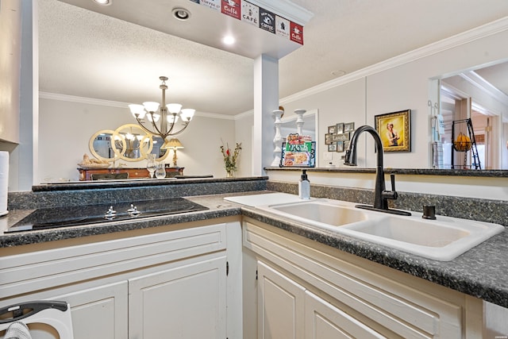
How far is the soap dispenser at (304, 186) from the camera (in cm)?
136.6
